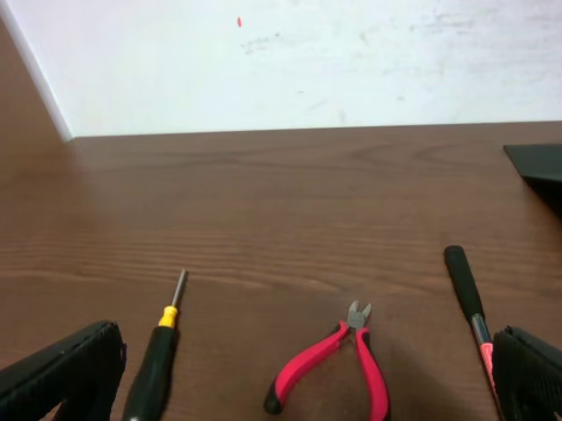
Find the distance between the spot at <72, 114> and the camera. Report lengths in inches. Just the number.
27.7
Give me the range from the camera to the hammer seen at <465, 291>. Report lengths in inches. Just the number.
11.6
Check if the screwdriver seen at <160, 350> is closer to camera than the spot at <47, 201>. (yes/no)
yes
depth from camera for the red pliers seen at <309, 358>
Report lengths in inches. Just the number.
10.5
Can you tell if the spot at <187, 283> is closer to the camera than the spot at <429, 38>? (yes/no)
yes
